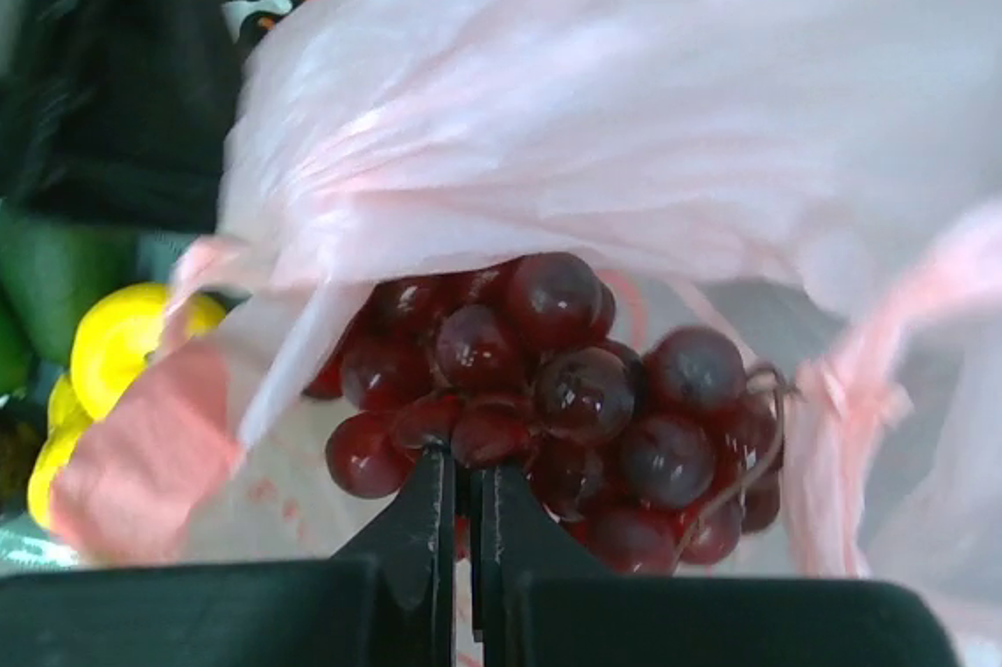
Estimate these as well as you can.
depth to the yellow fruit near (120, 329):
12.5 inches
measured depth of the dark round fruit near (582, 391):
5.5 inches
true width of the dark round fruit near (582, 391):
0.8 inches
